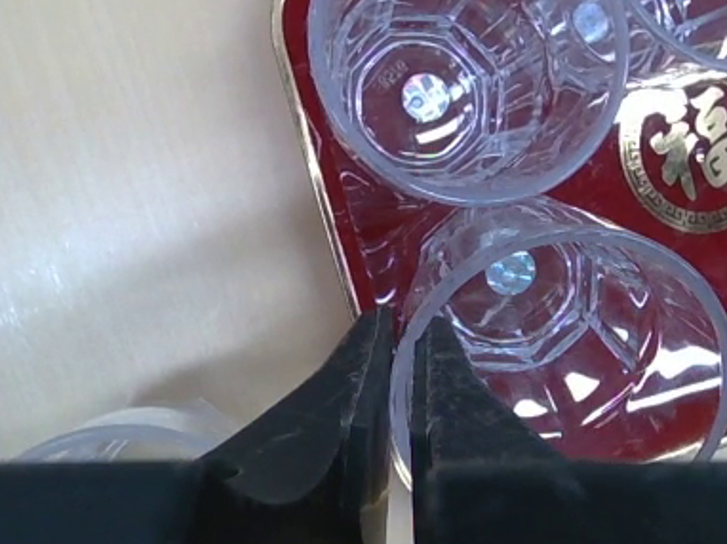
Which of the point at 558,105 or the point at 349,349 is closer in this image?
the point at 349,349

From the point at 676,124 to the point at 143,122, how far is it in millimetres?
155

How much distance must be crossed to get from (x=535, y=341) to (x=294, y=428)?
0.422 feet

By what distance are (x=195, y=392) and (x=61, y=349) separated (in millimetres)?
36

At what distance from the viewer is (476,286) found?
7.83 inches

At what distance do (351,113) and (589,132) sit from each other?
2.40 inches

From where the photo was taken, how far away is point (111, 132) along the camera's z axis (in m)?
0.202

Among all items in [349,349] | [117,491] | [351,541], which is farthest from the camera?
[349,349]

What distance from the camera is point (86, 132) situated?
20.1 cm

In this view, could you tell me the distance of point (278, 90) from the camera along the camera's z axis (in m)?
0.206

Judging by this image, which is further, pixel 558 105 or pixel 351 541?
pixel 558 105

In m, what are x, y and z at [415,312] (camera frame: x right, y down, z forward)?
(0.013, 0.010, 0.186)

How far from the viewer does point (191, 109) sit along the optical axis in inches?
8.02

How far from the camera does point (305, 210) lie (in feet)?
0.683

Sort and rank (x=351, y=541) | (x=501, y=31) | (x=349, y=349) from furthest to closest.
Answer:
(x=501, y=31) > (x=349, y=349) > (x=351, y=541)

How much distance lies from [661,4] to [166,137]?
0.138 m

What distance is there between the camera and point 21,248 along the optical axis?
20.0cm

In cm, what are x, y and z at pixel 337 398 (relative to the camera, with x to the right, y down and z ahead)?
(-0.3, 1.7, 10.0)

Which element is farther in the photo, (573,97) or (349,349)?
(573,97)

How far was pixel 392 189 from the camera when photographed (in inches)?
7.98

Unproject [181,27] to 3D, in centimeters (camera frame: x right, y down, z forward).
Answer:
(-4.8, -6.6, 20.3)

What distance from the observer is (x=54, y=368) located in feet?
0.662

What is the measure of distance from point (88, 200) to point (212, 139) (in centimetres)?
3.6
